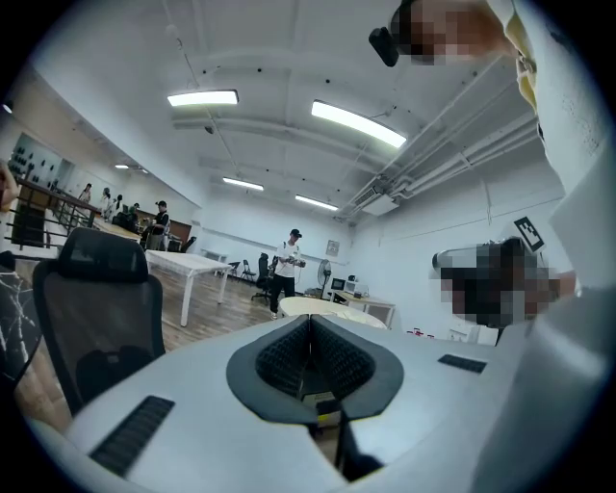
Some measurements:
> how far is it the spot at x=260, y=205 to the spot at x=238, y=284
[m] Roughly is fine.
3.1 meters
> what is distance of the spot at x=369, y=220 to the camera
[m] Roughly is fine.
5.0 meters
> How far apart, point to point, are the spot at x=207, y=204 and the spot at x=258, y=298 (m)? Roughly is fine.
4.3 meters
